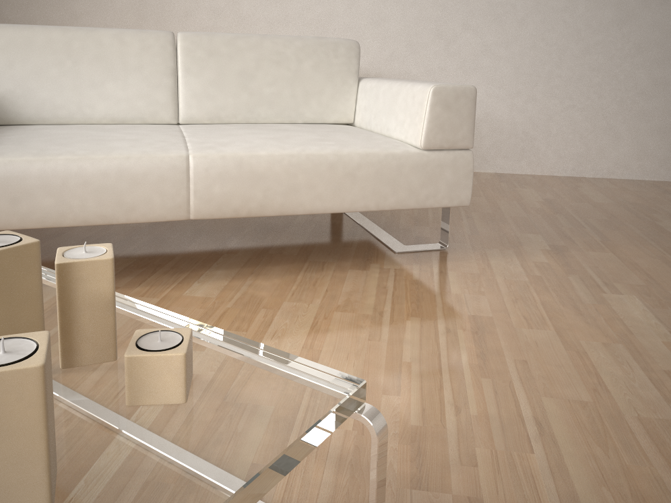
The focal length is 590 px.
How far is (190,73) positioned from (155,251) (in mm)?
665

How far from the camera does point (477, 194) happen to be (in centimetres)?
298

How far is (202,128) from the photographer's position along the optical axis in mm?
1968

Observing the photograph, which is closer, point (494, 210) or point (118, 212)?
point (118, 212)

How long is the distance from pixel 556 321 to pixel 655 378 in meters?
0.29

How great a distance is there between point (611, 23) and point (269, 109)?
2.24 metres

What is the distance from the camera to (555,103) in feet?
11.2

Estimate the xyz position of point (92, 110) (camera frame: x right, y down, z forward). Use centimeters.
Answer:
(-86, -49, 203)

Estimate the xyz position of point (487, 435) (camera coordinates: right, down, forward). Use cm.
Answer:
(26, 31, 109)

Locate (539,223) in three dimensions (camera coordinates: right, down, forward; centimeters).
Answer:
(85, -12, 246)

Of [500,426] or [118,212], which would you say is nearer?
[500,426]

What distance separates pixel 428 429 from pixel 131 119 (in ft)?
5.04

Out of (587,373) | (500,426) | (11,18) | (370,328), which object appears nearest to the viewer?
(500,426)

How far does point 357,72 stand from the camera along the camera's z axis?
90.5 inches

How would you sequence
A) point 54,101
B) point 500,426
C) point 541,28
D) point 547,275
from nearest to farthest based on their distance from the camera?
1. point 500,426
2. point 547,275
3. point 54,101
4. point 541,28

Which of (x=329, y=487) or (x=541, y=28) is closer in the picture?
(x=329, y=487)

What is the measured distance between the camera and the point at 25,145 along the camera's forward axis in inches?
60.9

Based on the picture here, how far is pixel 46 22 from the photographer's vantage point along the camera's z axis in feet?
12.0

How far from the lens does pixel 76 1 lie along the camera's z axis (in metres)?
3.60

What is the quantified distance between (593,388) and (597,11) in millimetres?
2755

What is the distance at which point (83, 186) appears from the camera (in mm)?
1530

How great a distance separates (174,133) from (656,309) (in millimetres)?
1483

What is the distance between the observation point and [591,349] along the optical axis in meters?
1.40
